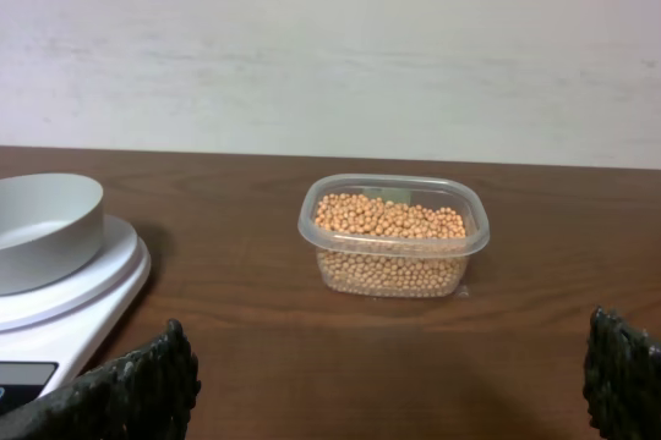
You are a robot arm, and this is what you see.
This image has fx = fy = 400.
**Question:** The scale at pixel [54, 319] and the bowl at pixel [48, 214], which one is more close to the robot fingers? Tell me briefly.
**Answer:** The scale is closer.

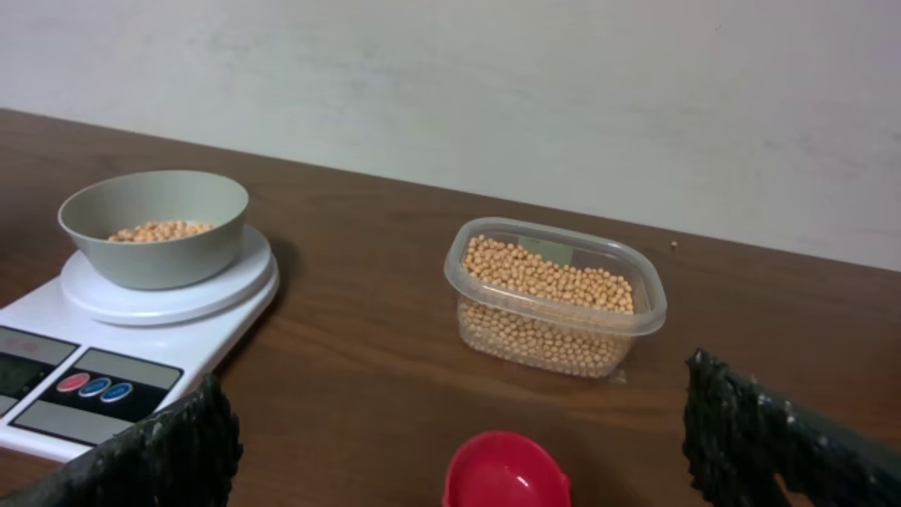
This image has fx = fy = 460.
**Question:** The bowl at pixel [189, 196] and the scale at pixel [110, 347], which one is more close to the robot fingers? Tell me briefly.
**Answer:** The scale is closer.

